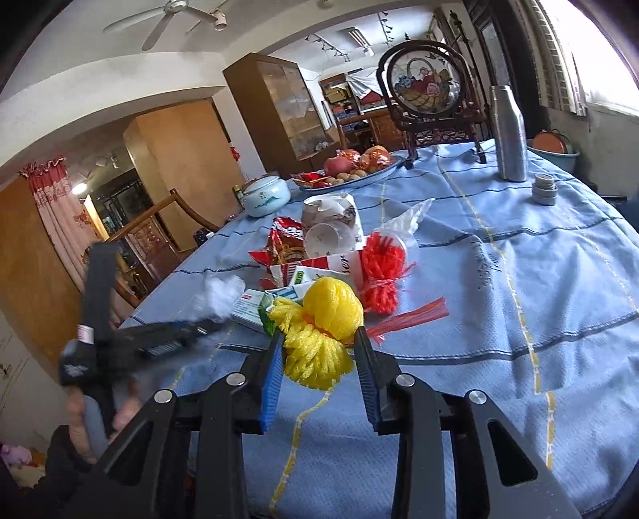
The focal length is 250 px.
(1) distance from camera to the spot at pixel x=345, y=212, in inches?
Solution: Approx. 10.8 inches
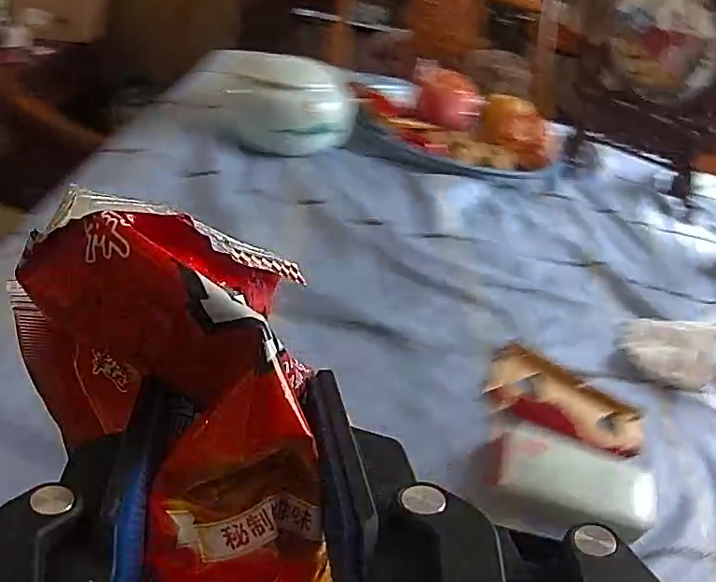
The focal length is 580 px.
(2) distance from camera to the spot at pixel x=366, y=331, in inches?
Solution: Approx. 15.4 inches
